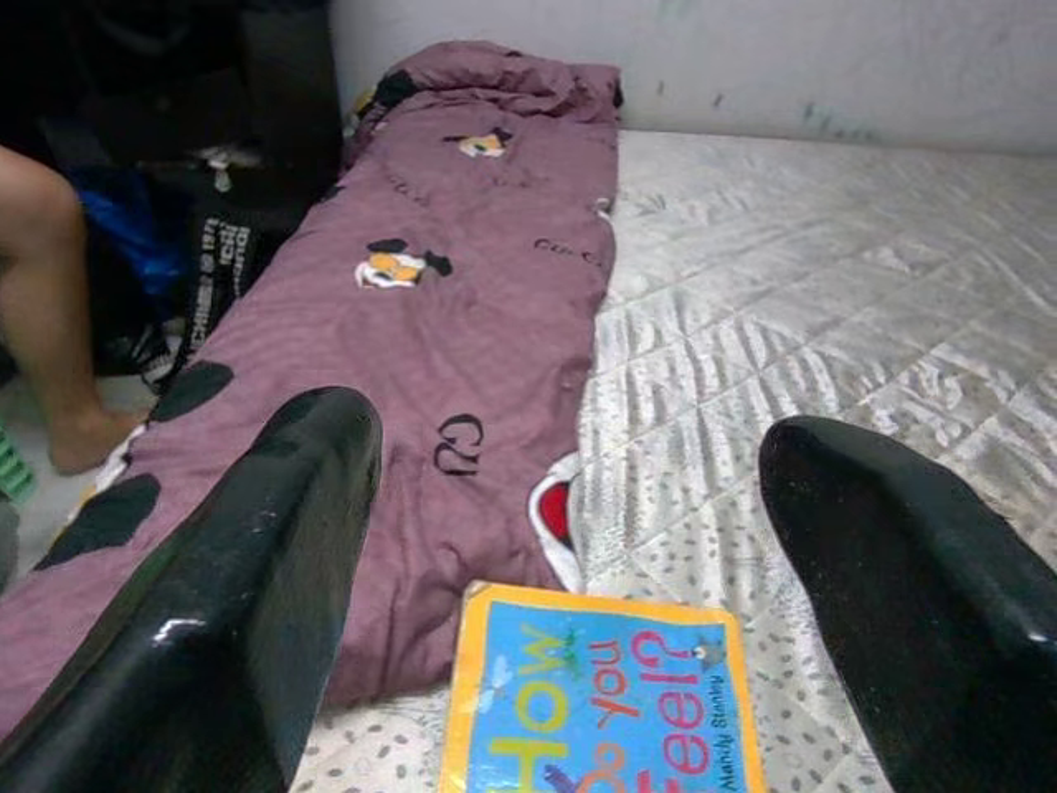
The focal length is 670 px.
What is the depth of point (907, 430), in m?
0.632
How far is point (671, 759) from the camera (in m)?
0.380
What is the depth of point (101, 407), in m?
1.048
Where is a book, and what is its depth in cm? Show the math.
Pixel: (598, 693)
Endpoints: (453, 688), (747, 688)
Apparent size = 747 - 453 = 294 px
Physical size: about 18.2 cm
Depth = focal length * physical size / apparent size = 670 * 18.2 / 294 = 41.5 cm
